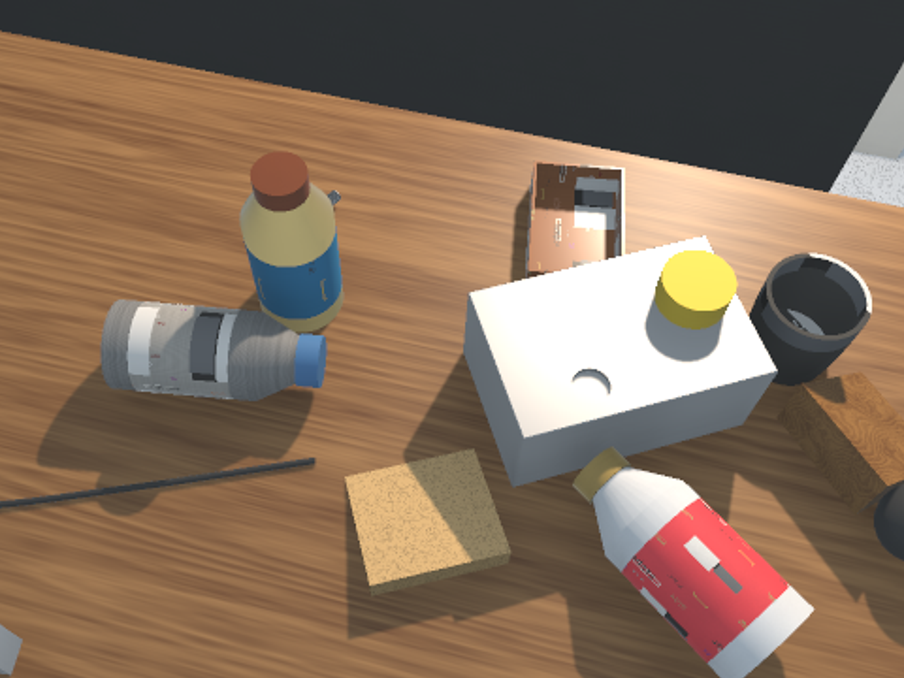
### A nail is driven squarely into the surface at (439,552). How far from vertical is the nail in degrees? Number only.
15

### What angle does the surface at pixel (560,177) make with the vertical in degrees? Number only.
1

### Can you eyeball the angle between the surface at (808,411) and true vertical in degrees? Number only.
1

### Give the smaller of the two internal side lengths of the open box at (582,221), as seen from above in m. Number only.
0.05

